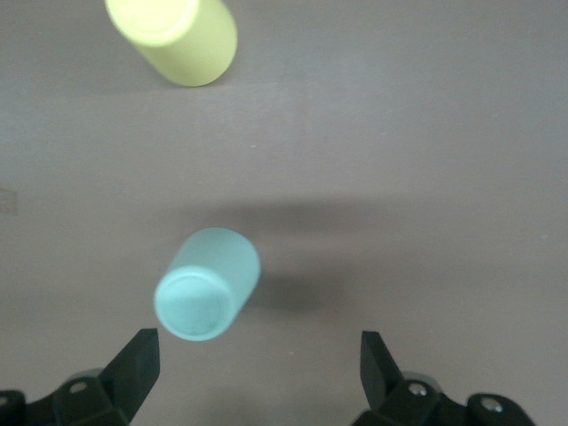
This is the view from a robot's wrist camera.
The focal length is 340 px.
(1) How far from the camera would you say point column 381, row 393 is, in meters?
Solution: 0.117 meters.
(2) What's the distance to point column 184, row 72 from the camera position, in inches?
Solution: 10.1 inches.
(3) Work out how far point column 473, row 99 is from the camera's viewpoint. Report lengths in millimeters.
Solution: 285 millimeters.
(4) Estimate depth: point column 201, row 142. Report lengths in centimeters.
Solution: 29.6 centimeters.
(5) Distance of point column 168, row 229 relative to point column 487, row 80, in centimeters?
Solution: 30.2 centimeters.
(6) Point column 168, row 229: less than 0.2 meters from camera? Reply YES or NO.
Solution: NO.
